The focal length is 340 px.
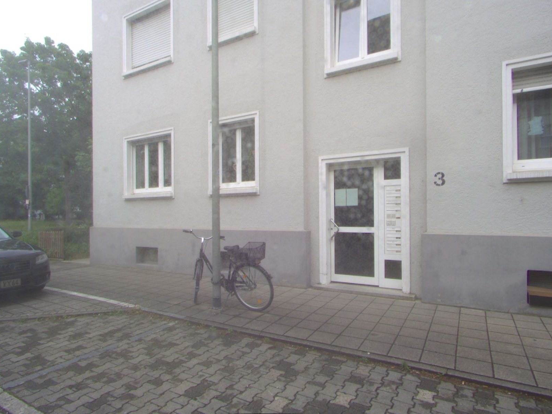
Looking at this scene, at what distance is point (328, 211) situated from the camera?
6277 mm

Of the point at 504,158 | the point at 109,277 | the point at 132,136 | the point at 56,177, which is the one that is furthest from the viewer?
the point at 56,177

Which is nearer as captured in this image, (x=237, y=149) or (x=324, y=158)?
(x=324, y=158)

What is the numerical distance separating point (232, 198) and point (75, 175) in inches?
1138

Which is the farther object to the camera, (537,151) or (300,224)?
(300,224)

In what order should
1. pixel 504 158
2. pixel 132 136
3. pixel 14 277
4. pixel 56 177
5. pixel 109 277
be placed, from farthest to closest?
pixel 56 177
pixel 132 136
pixel 109 277
pixel 14 277
pixel 504 158

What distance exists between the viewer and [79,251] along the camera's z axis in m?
11.2

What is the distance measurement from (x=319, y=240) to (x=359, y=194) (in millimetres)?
1061

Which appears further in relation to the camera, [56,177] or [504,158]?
[56,177]

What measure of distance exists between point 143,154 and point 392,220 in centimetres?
685

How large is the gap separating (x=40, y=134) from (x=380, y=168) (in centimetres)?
2580

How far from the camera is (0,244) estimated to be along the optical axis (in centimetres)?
552

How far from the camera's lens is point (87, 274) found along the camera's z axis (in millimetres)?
7644

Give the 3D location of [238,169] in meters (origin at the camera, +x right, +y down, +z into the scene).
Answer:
(-0.81, -0.78, 7.29)

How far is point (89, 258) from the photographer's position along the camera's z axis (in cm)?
1043

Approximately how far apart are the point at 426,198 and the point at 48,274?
21.6ft

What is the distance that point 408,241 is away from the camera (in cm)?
550

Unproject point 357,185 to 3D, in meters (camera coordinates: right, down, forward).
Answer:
(1.46, -0.37, 6.14)

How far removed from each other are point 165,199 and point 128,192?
1462 mm

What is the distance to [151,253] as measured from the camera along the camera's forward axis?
858 cm

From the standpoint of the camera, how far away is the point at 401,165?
5.58 meters

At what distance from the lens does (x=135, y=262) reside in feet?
27.8

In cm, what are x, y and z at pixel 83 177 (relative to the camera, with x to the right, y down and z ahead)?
(-1761, -256, 3042)
